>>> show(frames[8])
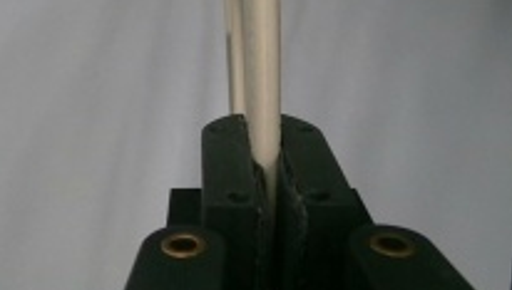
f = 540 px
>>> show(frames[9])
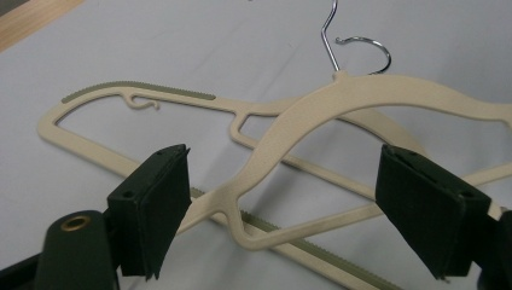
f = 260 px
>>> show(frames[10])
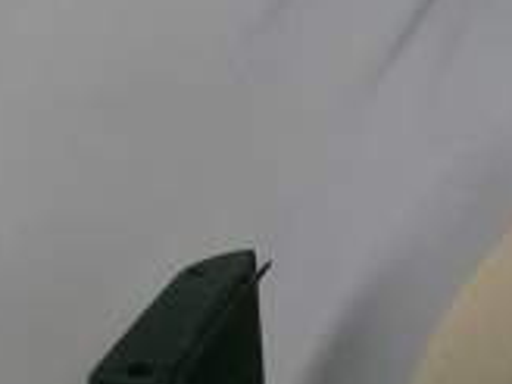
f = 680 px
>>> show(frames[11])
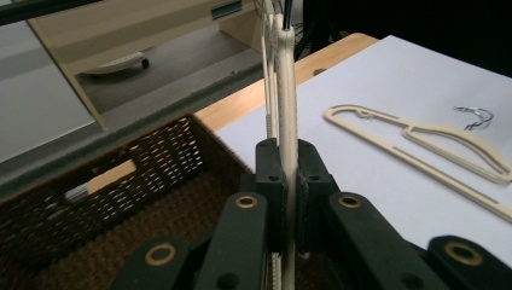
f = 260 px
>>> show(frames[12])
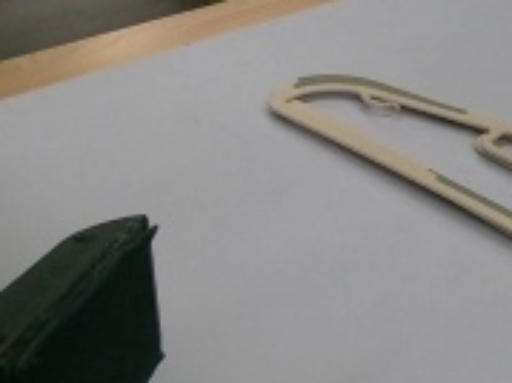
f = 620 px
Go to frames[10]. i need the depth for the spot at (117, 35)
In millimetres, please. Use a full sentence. The distance from the camera to the spot at (117, 35) comes out to 178mm.
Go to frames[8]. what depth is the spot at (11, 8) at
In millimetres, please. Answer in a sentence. The distance between the lens and the spot at (11, 8) is 273mm.
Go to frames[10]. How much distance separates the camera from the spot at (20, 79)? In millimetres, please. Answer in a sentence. The range from the camera to the spot at (20, 79) is 178mm.
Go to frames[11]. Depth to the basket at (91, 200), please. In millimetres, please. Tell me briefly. The basket at (91, 200) lies at roughly 323mm from the camera.
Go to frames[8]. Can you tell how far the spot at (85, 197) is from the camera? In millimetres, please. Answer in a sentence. The spot at (85, 197) has a depth from the camera of 226mm.
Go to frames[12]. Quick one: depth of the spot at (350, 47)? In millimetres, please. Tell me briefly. Measured from the camera, the spot at (350, 47) is 493mm away.
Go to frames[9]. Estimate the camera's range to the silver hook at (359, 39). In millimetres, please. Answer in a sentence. Looking through the camera, the silver hook at (359, 39) is about 239mm away.
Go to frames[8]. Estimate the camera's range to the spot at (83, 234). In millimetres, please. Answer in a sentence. Relative to the camera, the spot at (83, 234) sits at a depth of 219mm.
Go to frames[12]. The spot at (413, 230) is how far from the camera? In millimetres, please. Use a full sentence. The distance from the camera to the spot at (413, 230) comes out to 326mm.
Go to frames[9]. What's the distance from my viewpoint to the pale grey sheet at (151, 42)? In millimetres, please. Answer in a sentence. Seen from the camera, the pale grey sheet at (151, 42) lies at a depth of 242mm.
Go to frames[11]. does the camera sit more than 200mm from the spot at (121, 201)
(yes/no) Yes
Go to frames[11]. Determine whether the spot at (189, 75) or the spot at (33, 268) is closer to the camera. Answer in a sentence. Between the spot at (189, 75) and the spot at (33, 268), the one more in the foreground is the spot at (33, 268).
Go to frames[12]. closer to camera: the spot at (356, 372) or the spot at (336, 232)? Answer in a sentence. Comparing how far the spot at (356, 372) and the spot at (336, 232) are from the camera, the nearer is the spot at (356, 372).
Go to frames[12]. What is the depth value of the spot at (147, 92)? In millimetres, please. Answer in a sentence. The picture puts the spot at (147, 92) at a depth of 446mm.
